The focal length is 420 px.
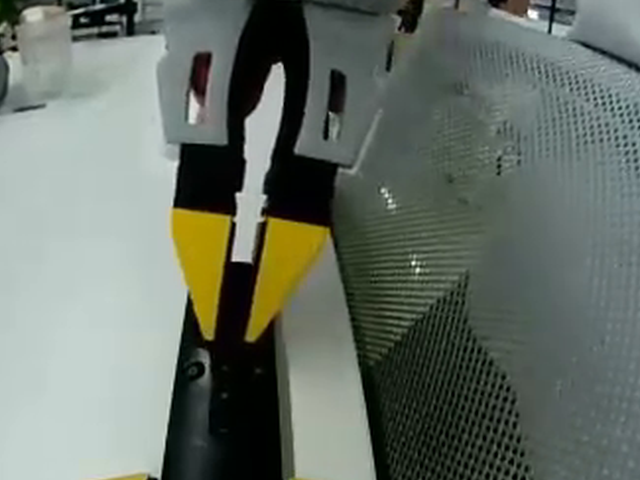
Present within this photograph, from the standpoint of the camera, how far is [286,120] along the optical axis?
142 mm

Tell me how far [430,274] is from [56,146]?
0.35 metres

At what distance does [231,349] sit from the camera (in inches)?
5.67

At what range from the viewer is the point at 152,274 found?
8.01 inches

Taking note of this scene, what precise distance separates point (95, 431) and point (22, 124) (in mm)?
442

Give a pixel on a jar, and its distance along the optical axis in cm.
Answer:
[44,48], 43.1 cm

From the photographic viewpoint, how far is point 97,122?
403 millimetres

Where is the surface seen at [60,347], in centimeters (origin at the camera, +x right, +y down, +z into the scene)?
(-11.2, 4.7, 15.2)

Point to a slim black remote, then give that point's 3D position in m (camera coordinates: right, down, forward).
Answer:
[221,427], at (-0.030, 0.060, 0.121)

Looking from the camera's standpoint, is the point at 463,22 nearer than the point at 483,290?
No

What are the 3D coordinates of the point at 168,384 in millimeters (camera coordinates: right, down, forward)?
(-58, 57, 149)

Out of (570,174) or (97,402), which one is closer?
(97,402)

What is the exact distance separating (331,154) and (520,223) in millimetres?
96

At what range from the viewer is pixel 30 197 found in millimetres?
254

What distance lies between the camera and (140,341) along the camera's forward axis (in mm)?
165

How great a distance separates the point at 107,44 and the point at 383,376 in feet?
4.22

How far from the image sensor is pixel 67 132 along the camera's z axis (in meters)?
0.37

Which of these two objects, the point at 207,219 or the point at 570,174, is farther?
the point at 570,174

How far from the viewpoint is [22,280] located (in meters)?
0.18
